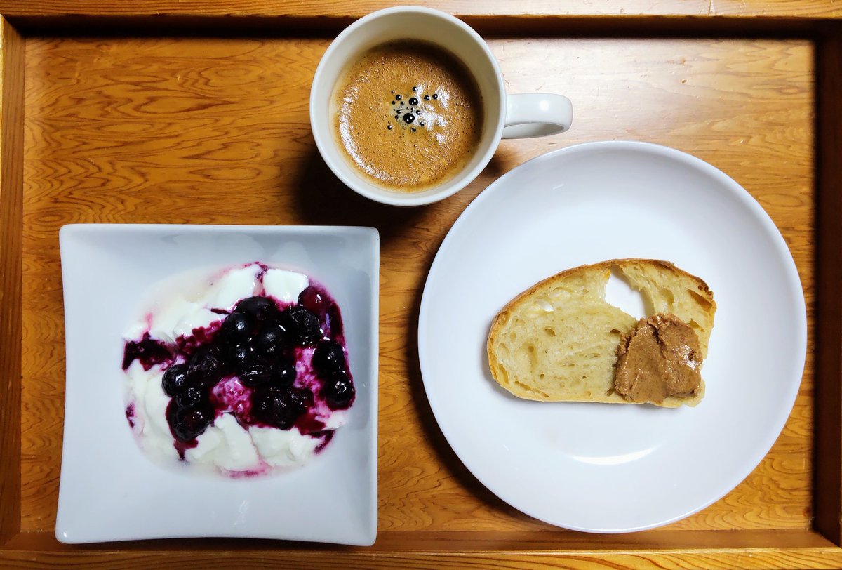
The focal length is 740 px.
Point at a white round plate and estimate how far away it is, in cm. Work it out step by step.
Location: (614, 435)
Opposite edges: (586, 530), (637, 142)
Size in pixels = √((637 − 586)² + (530 − 142)²) = 391 px
Actual size ≈ 20.8 cm
Depth = focal length × actual size ÷ size in pixels = 740 × 20.8 ÷ 391 = 39.4 cm
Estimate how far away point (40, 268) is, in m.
0.40
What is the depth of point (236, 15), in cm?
38.3
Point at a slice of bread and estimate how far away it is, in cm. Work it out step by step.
Location: (589, 330)
Opposite edges: (489, 363), (708, 288)
Size in pixels = √((708 − 489)² + (363 − 288)²) = 231 px
Actual size ≈ 12.3 cm
Depth = focal length × actual size ÷ size in pixels = 740 × 12.3 ÷ 231 = 39.4 cm
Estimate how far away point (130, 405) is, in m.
0.38
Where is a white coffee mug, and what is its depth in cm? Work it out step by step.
Location: (474, 59)
Opposite edges: (312, 84), (570, 114)
Size in pixels = √((570 − 312)² + (114 − 84)²) = 260 px
Actual size ≈ 11.9 cm
Depth = focal length × actual size ÷ size in pixels = 740 × 11.9 ÷ 260 = 33.9 cm
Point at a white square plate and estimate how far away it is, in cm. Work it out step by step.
Location: (186, 497)
Opposite edges: (123, 224), (278, 537)
Size in pixels = √((278 − 123)² + (537 − 224)²) = 349 px
Actual size ≈ 17.8 cm
Depth = focal length × actual size ÷ size in pixels = 740 × 17.8 ÷ 349 = 37.7 cm
